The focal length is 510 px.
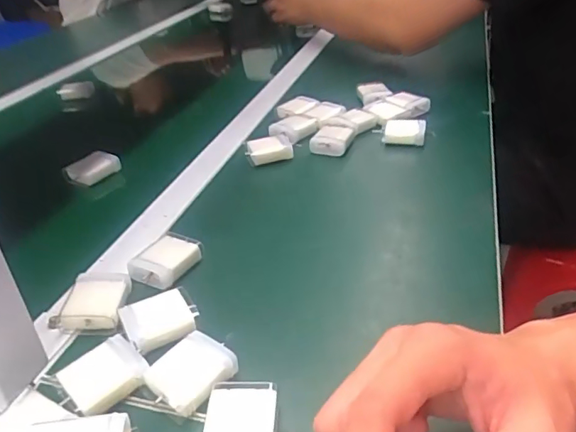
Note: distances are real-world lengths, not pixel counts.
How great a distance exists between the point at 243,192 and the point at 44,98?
1.651 ft

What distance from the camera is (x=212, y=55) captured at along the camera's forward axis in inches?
67.24

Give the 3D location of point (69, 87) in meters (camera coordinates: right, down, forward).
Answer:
(-0.370, -0.217, 0.861)

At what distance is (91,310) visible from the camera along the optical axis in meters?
0.400

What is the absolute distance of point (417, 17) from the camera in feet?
2.894

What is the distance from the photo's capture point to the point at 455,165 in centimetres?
58.1

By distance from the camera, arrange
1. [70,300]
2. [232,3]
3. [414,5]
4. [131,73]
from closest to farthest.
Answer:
[70,300]
[414,5]
[232,3]
[131,73]

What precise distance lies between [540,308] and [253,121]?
64.6cm

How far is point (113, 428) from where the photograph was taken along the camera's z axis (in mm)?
274

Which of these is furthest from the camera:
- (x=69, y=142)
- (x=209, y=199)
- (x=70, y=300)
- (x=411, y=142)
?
(x=69, y=142)

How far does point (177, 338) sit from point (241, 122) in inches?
16.18

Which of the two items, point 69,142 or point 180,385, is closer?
point 180,385

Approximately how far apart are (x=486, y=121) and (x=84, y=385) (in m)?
0.559

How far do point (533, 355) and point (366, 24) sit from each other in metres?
0.721

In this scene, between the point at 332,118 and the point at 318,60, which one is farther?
the point at 318,60

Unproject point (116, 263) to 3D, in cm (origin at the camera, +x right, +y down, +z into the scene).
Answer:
(-15.5, 4.2, 45.7)

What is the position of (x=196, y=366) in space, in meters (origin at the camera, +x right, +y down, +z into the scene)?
(-0.059, 0.096, 0.325)

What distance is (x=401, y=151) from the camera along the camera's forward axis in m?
0.596

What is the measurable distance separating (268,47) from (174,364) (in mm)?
1706

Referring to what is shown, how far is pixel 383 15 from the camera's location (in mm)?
841

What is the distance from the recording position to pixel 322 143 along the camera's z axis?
1.940 feet

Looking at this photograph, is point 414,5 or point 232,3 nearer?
point 414,5

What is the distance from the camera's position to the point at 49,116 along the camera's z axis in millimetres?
907
